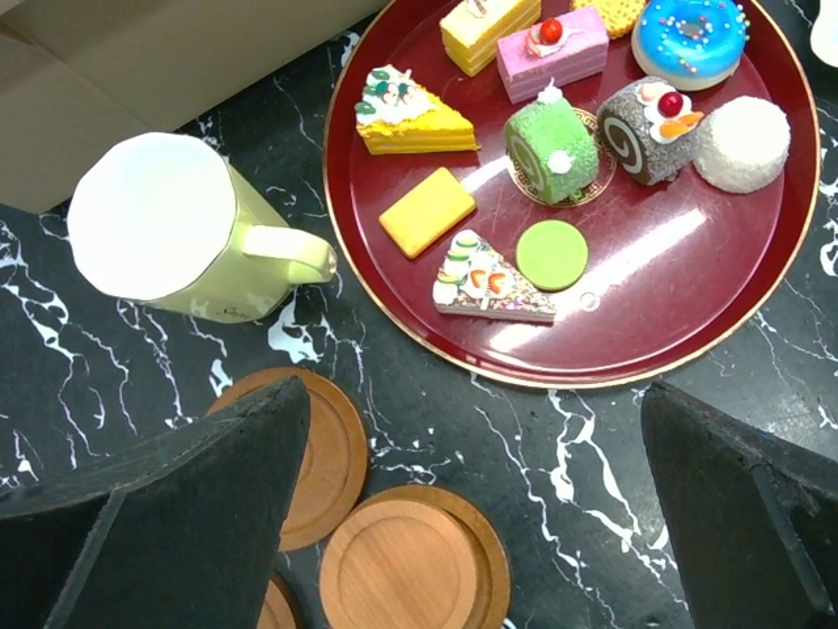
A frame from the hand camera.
**Suppose wrapping paper unrolled sideways across the frame reached the blue doughnut first and the yellow cake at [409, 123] second. Which edge, left or right, did it start at?**
right

**Imagine showing someone this image flipped left-to-right; which object would they see farther right, the yellow cake or the blue doughnut?**
the yellow cake

